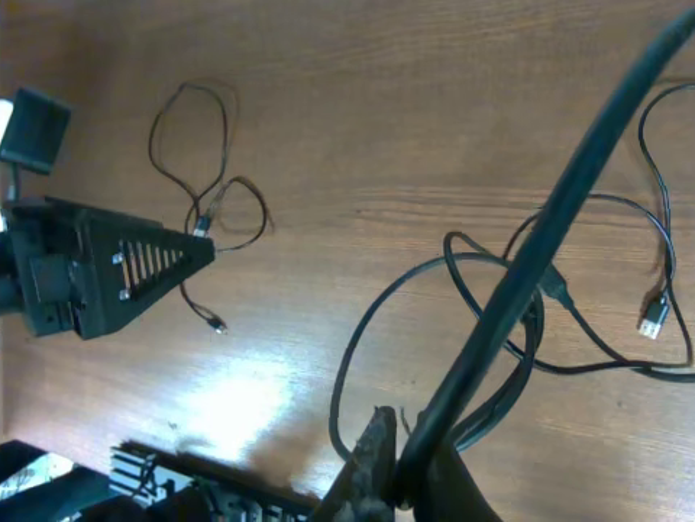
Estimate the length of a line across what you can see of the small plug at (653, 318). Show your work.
True span ~ 3.6 cm
Endpoints: (645, 335), (665, 295)
Apparent span = sqrt((665 - 645)**2 + (335 - 295)**2) = 45 px
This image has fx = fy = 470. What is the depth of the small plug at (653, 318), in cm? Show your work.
Distance = focal length * true span / apparent span = 470 * 3.6 / 45 = 37.6 cm
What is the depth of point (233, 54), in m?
0.58
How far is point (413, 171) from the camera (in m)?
0.47
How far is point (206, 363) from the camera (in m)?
0.61
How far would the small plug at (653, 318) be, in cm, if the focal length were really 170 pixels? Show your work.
Distance = focal length * true span / apparent span = 170 * 3.6 / 45 = 13.6 cm
